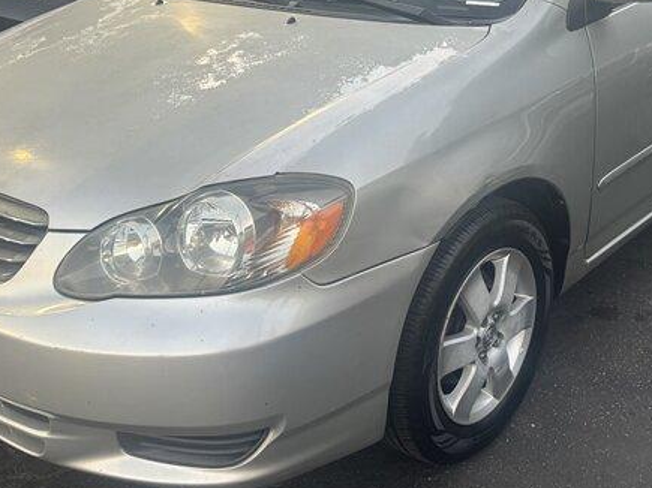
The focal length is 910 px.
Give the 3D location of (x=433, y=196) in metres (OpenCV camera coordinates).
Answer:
(0.24, -0.11, 2.02)

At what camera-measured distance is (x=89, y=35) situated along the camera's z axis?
269 cm

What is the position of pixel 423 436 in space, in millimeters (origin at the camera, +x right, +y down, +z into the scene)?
(238, 466, 2231)

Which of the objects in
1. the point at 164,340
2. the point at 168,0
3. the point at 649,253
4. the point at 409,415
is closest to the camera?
the point at 164,340

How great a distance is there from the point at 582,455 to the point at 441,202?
36.1 inches

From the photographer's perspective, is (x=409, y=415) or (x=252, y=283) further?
(x=409, y=415)

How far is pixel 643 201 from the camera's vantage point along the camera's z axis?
2.94 meters

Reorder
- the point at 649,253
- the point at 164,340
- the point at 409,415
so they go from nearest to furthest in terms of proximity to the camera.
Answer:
1. the point at 164,340
2. the point at 409,415
3. the point at 649,253

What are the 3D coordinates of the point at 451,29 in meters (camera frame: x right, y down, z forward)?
(0.33, -0.56, 2.33)

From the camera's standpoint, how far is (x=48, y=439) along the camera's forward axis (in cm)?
199

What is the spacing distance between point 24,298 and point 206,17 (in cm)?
113

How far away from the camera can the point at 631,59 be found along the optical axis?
2.60m

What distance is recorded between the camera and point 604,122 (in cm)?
253

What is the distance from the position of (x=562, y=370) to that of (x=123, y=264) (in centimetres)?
157

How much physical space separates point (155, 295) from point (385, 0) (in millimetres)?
1177

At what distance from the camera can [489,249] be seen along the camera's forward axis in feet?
7.33

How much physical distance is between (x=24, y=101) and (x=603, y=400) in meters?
1.84

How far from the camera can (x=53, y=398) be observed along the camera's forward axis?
1.89 m

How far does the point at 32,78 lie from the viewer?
2431 mm

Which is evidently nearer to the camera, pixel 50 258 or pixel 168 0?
pixel 50 258

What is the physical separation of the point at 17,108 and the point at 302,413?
1.07m

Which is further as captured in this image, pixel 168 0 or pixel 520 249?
pixel 168 0

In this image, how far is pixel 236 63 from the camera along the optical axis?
2306mm
